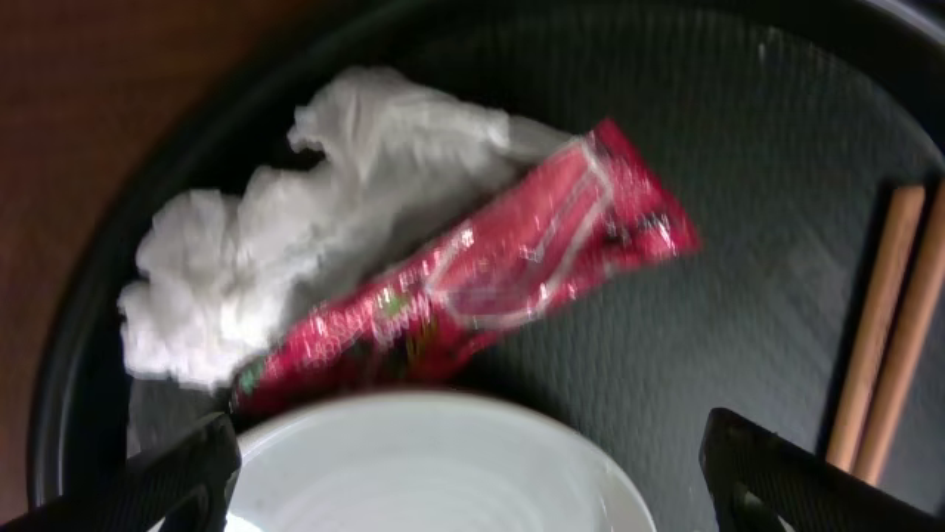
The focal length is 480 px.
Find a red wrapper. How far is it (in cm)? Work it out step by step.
Location: (588, 220)
Opposite edges: (233, 404), (656, 181)
Size in the image = √((656 - 233)² + (404 - 181)²) = 478 px
Physical size ≈ 13.8 cm
Depth = focal length · physical size / size in the image = 480 · 13.8 / 478 = 13.9 cm
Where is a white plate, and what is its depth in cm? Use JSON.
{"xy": [405, 460], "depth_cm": 16.6}
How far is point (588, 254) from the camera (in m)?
0.133
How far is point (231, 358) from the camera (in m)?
0.133
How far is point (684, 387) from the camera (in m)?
0.177
